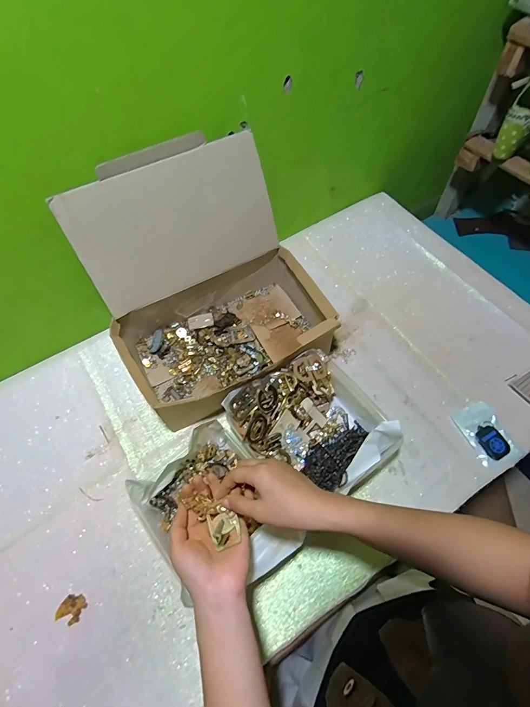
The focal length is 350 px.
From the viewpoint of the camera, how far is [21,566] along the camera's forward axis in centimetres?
49.6

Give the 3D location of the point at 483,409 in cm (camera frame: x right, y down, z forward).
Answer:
(35.6, 9.1, 57.2)

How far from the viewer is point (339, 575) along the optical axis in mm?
481

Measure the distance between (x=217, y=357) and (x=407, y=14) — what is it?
65.2 centimetres

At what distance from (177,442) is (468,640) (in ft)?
1.445

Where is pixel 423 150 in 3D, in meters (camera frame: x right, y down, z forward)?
(0.379, -0.485, 0.842)

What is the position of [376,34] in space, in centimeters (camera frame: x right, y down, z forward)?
(17.6, -50.4, 55.6)

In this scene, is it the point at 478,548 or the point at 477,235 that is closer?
the point at 478,548

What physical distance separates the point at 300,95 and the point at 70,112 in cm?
36.1

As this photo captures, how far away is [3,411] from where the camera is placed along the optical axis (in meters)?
0.615

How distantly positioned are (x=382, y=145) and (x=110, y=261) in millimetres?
632

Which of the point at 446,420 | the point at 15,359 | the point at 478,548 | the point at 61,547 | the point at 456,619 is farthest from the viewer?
the point at 15,359

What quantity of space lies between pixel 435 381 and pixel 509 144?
1.615 ft

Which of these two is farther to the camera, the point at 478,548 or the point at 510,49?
the point at 510,49

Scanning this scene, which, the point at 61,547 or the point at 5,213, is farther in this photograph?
the point at 61,547

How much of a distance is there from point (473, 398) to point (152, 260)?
0.584m

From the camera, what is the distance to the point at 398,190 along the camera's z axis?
893 millimetres

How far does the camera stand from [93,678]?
1.438ft

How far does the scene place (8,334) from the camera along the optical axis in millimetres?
594

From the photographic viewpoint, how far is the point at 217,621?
12.91 inches

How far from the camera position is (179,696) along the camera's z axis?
426 millimetres

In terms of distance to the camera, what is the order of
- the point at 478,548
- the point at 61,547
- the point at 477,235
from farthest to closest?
the point at 477,235 → the point at 61,547 → the point at 478,548

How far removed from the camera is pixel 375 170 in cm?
80.5
